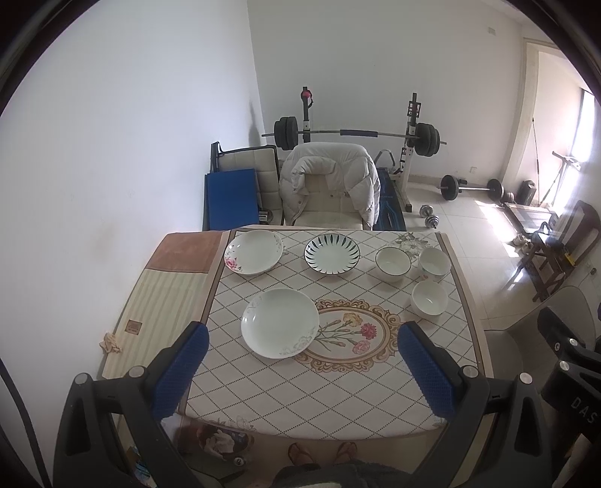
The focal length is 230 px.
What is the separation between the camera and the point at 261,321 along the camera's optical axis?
58.9cm

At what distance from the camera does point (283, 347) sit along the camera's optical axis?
1.750 feet

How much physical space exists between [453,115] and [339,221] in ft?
6.066

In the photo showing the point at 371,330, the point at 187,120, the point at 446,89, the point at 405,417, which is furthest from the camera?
the point at 446,89

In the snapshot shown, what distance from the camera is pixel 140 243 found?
0.715 metres

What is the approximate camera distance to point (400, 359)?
48.4 cm

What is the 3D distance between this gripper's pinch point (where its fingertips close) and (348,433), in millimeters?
439

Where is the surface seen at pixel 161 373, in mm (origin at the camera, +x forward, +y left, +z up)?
(73, 58, -49)

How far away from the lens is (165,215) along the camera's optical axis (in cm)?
86.3

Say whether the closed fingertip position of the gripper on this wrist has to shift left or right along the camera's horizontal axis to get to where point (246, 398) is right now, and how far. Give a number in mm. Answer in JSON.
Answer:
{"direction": "left", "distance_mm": 125}

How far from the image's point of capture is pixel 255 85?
169.4 cm

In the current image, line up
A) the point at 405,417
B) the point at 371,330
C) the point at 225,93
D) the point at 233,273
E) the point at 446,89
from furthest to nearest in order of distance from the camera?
the point at 446,89 > the point at 225,93 > the point at 233,273 > the point at 371,330 > the point at 405,417

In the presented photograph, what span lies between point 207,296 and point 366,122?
2.106m

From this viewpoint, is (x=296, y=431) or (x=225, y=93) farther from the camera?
(x=225, y=93)

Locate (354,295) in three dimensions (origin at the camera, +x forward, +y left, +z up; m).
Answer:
(0.622, -0.148, -0.111)

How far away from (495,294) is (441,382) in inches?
73.67

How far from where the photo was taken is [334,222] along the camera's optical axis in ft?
4.200

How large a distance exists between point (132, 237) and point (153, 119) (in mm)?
477

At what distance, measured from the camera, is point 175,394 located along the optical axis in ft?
0.252

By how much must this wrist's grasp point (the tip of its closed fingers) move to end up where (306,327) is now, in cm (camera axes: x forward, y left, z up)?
(43.3, -1.5, -14.8)

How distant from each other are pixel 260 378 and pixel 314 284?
304mm

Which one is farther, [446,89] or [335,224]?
[446,89]

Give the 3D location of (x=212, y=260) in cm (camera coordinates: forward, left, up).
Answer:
(75.6, 30.8, -1.5)

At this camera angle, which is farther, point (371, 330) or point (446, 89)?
point (446, 89)

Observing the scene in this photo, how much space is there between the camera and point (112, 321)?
0.560 meters

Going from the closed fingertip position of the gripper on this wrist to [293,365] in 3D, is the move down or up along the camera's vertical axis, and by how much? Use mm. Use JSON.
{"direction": "down", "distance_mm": 226}
